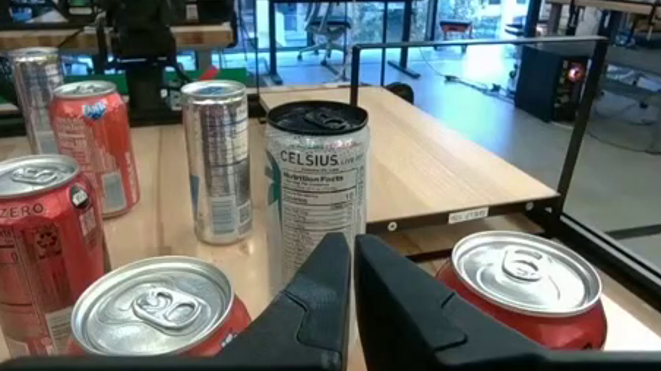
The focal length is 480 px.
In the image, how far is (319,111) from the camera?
0.251 meters

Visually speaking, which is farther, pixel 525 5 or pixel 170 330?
pixel 525 5

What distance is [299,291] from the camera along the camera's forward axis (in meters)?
0.076

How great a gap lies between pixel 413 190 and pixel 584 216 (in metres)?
1.936

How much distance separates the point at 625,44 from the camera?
320.9cm

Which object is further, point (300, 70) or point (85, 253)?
point (300, 70)

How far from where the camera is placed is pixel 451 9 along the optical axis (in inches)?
168.88

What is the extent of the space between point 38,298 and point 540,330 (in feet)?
0.819

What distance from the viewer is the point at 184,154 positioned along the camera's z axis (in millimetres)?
562

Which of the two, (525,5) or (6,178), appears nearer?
(6,178)

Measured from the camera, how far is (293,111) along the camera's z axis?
0.249 metres

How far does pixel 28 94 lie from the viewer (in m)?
0.518

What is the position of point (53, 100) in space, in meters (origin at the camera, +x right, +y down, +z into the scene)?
(-0.244, -0.075, 0.407)

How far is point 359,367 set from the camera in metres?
0.281

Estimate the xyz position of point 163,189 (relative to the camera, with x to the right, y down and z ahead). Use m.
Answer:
(-0.170, 0.004, 0.477)

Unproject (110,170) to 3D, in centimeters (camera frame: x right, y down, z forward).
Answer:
(-20.4, -1.4, 43.3)

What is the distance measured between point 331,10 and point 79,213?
407.4 centimetres

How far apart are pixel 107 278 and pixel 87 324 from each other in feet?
0.069

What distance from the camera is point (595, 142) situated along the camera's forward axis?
2821 millimetres

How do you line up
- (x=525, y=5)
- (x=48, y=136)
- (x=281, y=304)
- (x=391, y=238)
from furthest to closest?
1. (x=525, y=5)
2. (x=48, y=136)
3. (x=391, y=238)
4. (x=281, y=304)

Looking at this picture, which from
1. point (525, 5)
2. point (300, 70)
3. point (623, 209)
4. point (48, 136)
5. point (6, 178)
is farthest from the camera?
point (525, 5)

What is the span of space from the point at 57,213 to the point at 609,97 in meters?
4.074

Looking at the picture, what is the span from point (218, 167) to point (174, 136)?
0.252 metres
